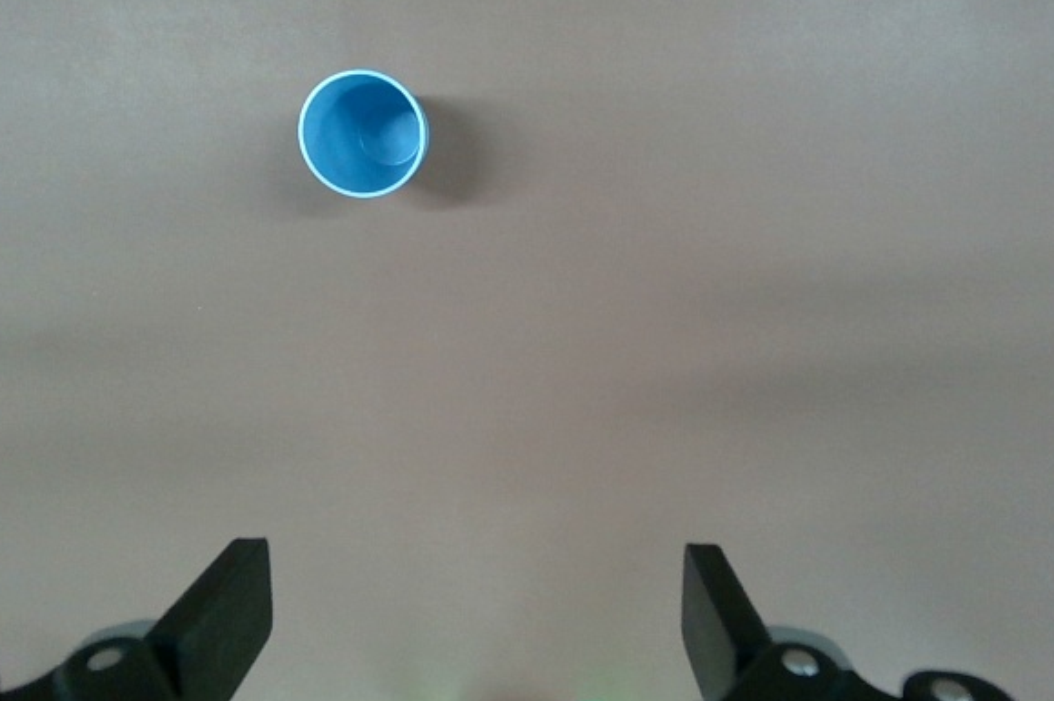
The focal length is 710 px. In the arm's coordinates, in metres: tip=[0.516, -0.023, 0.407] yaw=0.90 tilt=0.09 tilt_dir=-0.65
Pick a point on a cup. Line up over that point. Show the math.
Cup: at (362, 122)
Where the gripper would land: (510, 270)
Error right in the picture ≈ -0.111 m
Error up in the picture ≈ 0.116 m
Picture right, in the arm's axes = (cos(yaw), sin(yaw)) = (cos(0.90), sin(0.90)) = (0.622, 0.783)
Picture up, in the arm's axes = (-sin(yaw), cos(yaw)) = (-0.783, 0.622)
Move = error right × picture right + error up × picture up = -0.111 × (0.622, 0.783) + 0.116 × (-0.783, 0.622) = (-0.160, -0.015) m
New position = tip + move = (0.516, -0.023) + (-0.160, -0.015) = (0.356, -0.038) m
Distance to move = √((-0.160)² + (-0.015)²) = 0.161 m
Lined up to begin with (within 0.02 m)? 0.161 ≥ 0.02, so no
